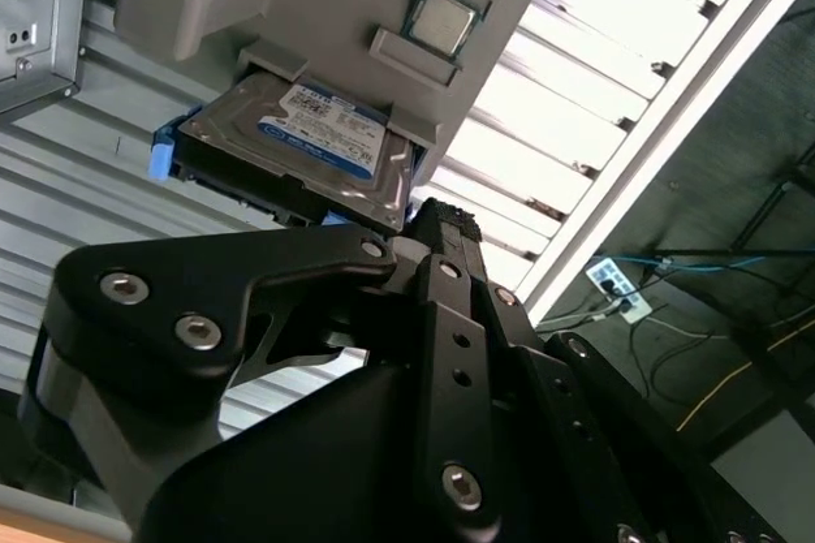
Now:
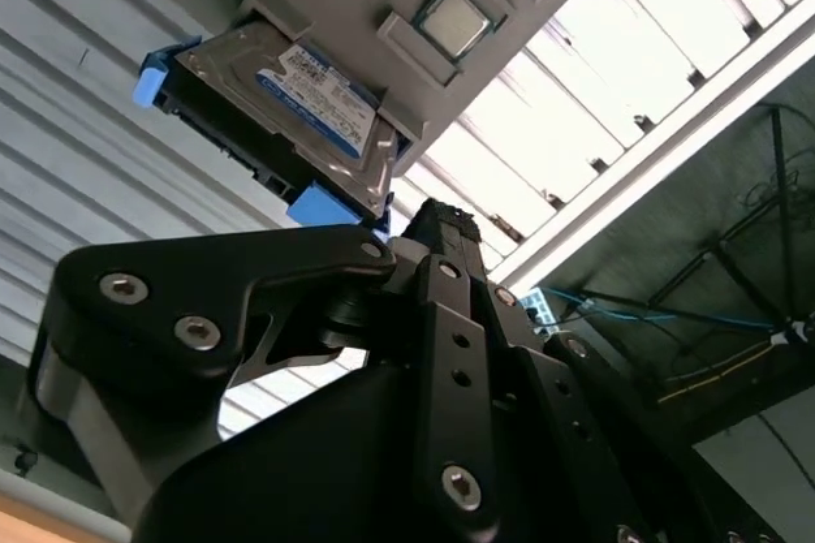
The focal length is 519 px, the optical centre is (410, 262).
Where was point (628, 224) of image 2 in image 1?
[689, 172]
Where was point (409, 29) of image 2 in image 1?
[399, 40]
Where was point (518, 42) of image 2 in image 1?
[510, 24]
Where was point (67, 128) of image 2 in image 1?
[119, 211]
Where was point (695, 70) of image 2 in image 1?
[706, 1]
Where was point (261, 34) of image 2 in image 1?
[260, 84]
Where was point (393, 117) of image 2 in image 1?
[403, 129]
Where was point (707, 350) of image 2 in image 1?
[811, 286]
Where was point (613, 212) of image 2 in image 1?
[653, 168]
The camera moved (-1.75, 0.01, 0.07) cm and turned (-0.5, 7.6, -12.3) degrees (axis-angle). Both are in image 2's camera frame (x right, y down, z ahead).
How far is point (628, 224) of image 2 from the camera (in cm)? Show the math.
Match in image 1: (689, 172)
Lens distortion: small
With the camera's turn undone = (689, 172) rotated by (0.5, -7.6, 12.3) degrees = (619, 224)
Shift in x = 619 - 628 = -9 px, too small to triangulate
Estimated depth: about 126.0 cm
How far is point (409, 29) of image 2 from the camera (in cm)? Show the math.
Match in image 1: (399, 40)
Lens distortion: small
With the camera's turn undone = (399, 40) rotated by (0.5, -7.6, 12.3) degrees = (379, 29)
Shift in x = 379 - 409 = -30 px
Pixels from centre = 379 - 410 = -31 px
Depth = (focal length * move right - pixels from centre * move ahead) / shift = (519 * (-1.75) - (-31) * 0.07) / (-30) = (-908.25 - (-2.17)) / (-30) = -906.08 / (-30) = 30.2 cm
